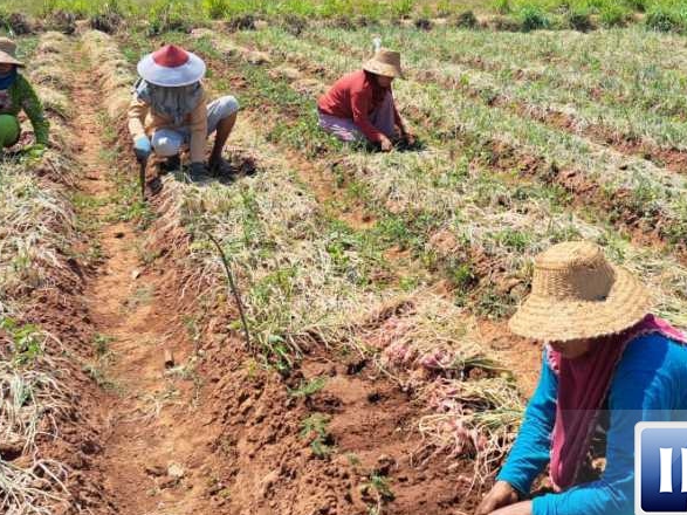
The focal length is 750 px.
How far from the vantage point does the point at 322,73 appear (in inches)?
438

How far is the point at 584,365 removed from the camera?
2.16m

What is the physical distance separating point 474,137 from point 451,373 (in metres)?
4.47

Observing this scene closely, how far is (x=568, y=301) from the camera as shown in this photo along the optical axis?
6.66 feet

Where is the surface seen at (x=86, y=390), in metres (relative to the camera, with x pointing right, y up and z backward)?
(-1.25, -0.64, -3.88)

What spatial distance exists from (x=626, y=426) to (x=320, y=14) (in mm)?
18497

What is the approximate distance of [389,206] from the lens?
5.72 metres

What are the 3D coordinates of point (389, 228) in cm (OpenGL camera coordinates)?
(33, 21, -531)

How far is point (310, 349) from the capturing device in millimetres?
3775

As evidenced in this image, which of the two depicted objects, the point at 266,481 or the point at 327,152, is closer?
the point at 266,481

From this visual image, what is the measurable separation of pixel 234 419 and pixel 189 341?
908 mm

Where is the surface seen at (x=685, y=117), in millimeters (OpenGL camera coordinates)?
(3915, 1595, -8129)

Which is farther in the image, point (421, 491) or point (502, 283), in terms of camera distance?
point (502, 283)

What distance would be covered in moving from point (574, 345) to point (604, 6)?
19.1 meters

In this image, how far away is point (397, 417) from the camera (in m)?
3.23

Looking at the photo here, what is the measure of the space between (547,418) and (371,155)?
4.52 m

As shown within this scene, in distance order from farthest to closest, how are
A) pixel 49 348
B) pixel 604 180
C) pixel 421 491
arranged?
pixel 604 180 > pixel 49 348 > pixel 421 491

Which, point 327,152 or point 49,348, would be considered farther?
point 327,152

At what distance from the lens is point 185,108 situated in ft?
20.7

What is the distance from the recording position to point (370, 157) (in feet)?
21.5

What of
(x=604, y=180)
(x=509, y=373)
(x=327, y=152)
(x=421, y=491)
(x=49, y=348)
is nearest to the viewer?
(x=421, y=491)

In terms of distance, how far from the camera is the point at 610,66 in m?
11.5

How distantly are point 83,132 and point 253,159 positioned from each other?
293 cm
